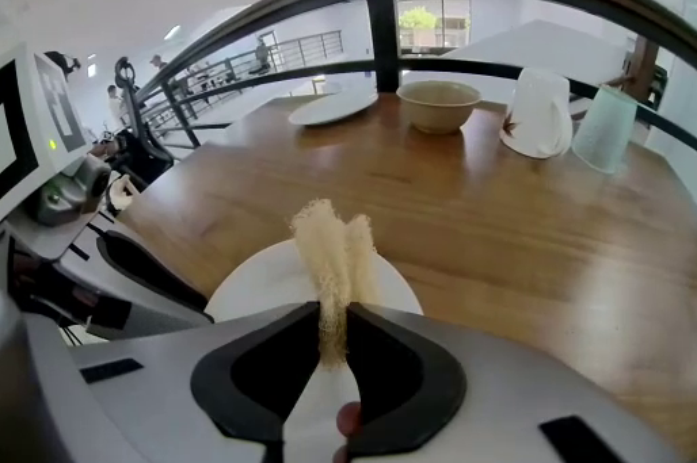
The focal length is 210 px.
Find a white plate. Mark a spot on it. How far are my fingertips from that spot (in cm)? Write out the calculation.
Where the fingertips would meet: at (327, 300), depth ≈ 10.7 cm
White plate: at (334, 107), depth ≈ 37.8 cm
Forward = object depth - fingertip depth = 37.8 - 10.7 = 27.1 cm
Right of the fingertips ≈ -0.4 cm
Down from the fingertips ≈ -23.9 cm
Total distance = √(forward² + right² + down²) = √(27.1² + (-0.4)² + (-23.9)²) = 36.1 cm
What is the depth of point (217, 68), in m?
3.448
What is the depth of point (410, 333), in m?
0.070
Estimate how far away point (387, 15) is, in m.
0.349
